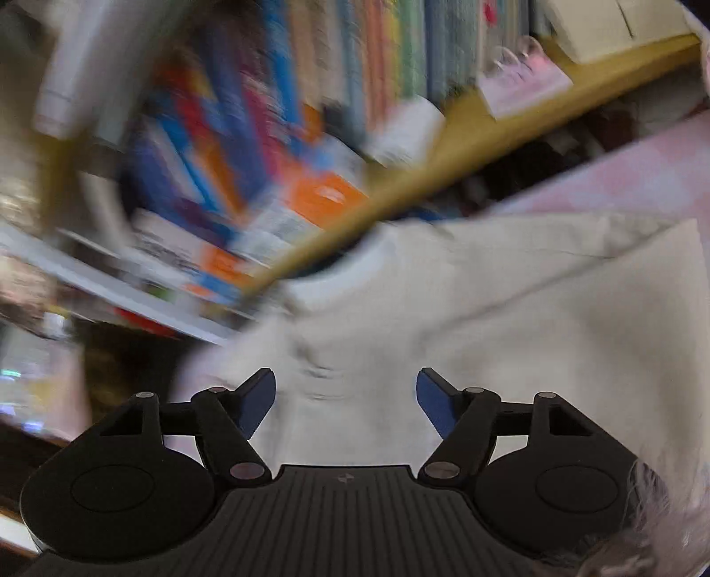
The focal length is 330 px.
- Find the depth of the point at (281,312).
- Close to 13.2in.
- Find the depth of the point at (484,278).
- Close to 7.7in.
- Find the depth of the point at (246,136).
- Close to 10.8in.
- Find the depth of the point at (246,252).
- Close to 13.2in.
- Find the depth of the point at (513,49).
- Close to 6.8in.
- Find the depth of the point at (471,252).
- Close to 8.1in.
